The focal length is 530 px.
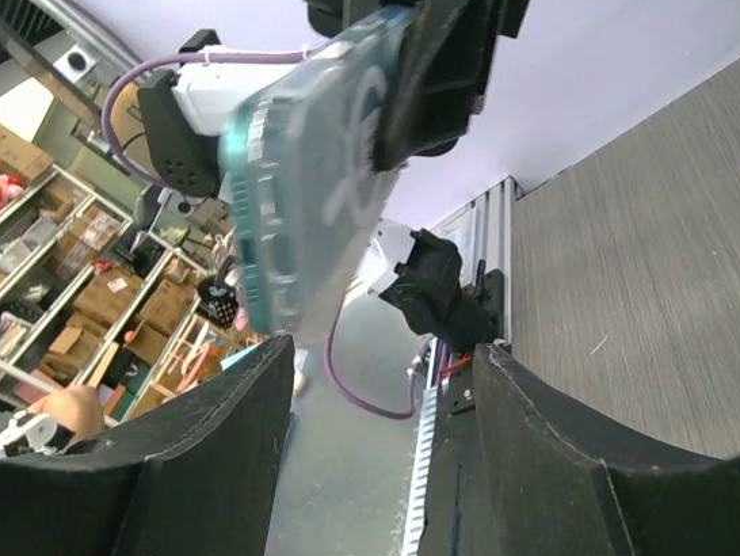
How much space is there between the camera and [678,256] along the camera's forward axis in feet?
1.546

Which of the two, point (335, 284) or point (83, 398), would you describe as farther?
point (83, 398)

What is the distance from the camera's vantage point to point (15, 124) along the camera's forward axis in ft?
11.775

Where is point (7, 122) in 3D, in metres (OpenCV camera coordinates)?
(-2.372, -1.017, 3.559)

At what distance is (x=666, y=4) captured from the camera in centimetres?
61.8

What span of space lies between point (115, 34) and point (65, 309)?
3.136 meters

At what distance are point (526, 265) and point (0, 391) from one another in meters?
3.512

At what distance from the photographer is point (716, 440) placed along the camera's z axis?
1.145 feet

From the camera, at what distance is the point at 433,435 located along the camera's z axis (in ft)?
1.891

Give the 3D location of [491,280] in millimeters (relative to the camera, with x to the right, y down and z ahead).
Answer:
(154, 2, 666)

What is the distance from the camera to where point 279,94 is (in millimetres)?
120

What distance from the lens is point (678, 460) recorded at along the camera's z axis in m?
0.064

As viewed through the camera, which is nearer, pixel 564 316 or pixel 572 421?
pixel 572 421

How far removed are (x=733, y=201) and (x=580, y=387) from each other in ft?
0.710

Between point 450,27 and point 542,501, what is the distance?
18.6cm

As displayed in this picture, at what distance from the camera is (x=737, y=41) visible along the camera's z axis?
0.626m

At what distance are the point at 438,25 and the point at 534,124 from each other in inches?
23.64

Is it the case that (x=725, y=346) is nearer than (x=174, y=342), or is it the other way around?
(x=725, y=346)

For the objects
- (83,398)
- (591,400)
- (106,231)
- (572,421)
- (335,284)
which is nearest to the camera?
(572,421)

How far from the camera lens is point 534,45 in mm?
682

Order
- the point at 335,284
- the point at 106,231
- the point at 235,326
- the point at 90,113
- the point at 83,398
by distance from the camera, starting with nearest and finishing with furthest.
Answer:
the point at 335,284 < the point at 90,113 < the point at 83,398 < the point at 235,326 < the point at 106,231

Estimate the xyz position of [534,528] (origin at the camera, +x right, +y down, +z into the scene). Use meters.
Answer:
(0.027, 0.040, 0.083)

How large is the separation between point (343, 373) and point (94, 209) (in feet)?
11.469
